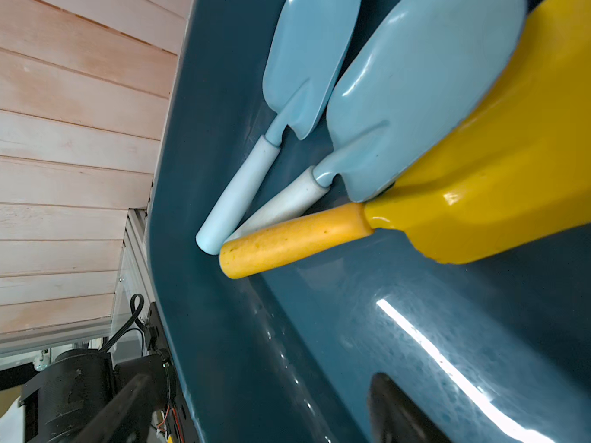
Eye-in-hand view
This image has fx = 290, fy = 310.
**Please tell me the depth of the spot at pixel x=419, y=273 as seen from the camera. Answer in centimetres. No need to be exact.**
~15 centimeters

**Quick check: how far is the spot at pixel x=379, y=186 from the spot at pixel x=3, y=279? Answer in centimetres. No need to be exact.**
~66 centimeters

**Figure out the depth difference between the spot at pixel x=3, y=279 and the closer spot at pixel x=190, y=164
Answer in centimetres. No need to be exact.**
~26 centimeters

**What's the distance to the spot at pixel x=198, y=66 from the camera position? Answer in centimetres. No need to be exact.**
~18 centimeters

